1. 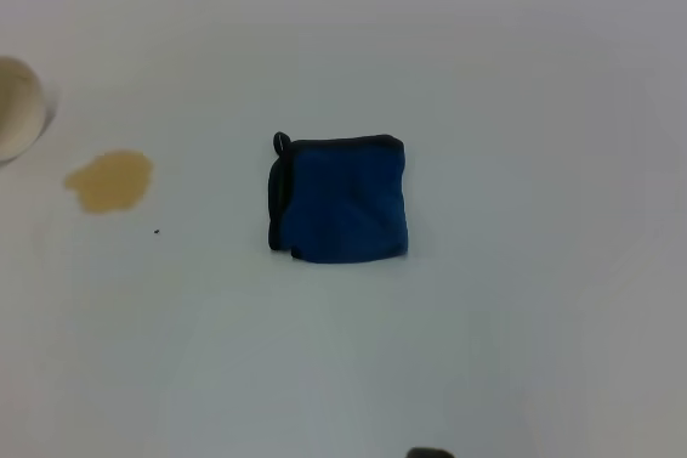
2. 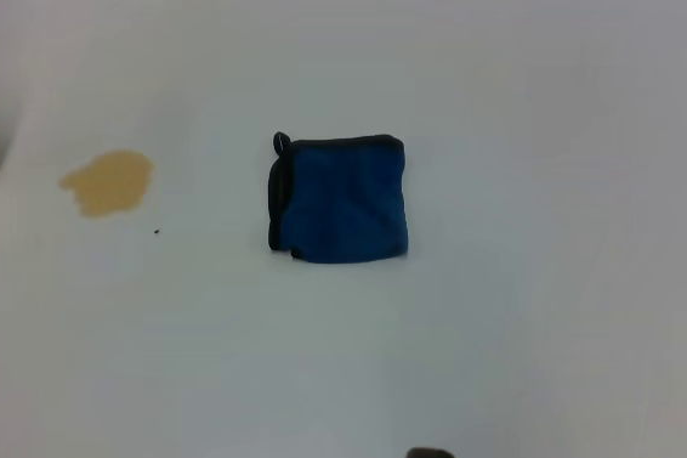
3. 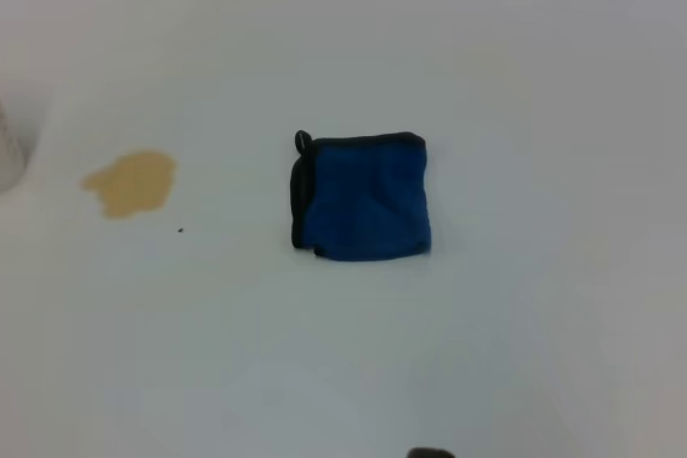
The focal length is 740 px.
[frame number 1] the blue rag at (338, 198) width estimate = 10.9 cm
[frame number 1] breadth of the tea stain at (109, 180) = 6.9 cm
